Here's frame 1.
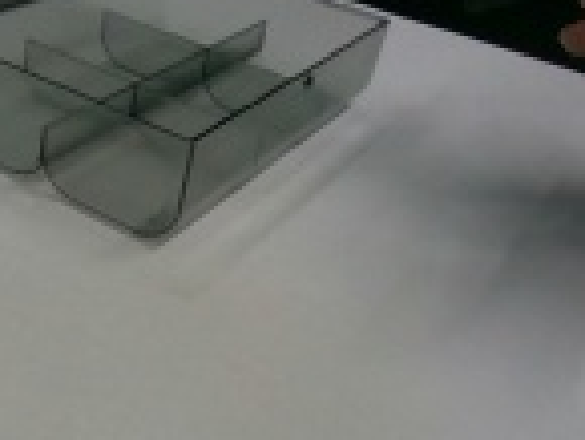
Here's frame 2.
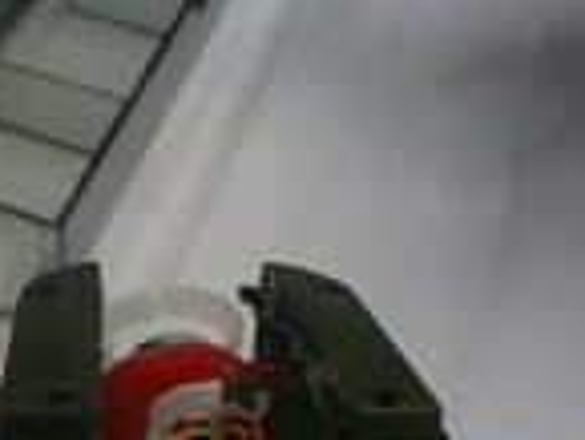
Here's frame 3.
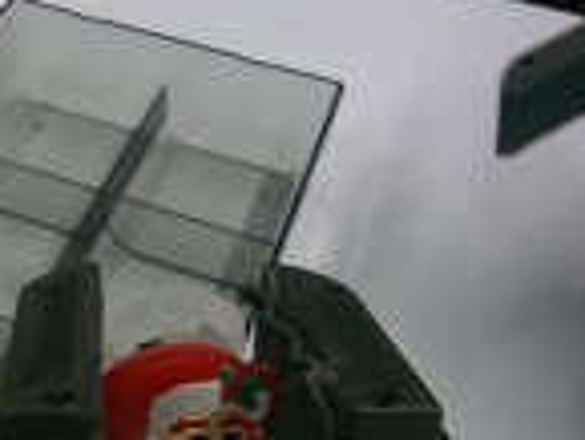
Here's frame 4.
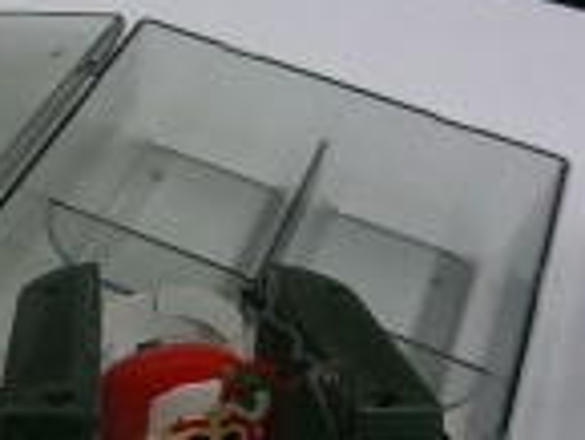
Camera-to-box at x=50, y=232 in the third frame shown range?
292 millimetres
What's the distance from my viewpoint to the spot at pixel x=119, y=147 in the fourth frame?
272 millimetres
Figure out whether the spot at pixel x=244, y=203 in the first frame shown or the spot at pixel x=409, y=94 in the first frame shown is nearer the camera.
the spot at pixel x=244, y=203 in the first frame shown
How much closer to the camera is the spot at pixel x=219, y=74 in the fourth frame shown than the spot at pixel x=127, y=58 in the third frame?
55 millimetres
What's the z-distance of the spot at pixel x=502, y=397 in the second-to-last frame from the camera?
284 millimetres
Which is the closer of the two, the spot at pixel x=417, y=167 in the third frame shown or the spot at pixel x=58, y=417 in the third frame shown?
the spot at pixel x=58, y=417 in the third frame shown
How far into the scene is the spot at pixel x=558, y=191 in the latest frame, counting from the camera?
237 millimetres
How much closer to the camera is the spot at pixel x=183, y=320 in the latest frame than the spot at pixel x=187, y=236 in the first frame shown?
235 millimetres
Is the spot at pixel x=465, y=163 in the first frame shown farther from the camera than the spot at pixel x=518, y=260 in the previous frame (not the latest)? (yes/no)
yes
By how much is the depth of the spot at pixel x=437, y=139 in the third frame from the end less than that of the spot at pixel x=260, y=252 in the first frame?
46 millimetres
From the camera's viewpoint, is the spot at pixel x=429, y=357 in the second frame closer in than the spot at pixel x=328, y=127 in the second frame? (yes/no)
yes
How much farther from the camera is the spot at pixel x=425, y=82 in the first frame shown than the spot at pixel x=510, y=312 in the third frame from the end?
260 millimetres
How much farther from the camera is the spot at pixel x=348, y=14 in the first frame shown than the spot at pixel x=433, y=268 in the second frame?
192 millimetres
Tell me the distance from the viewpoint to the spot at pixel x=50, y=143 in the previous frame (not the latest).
324 millimetres
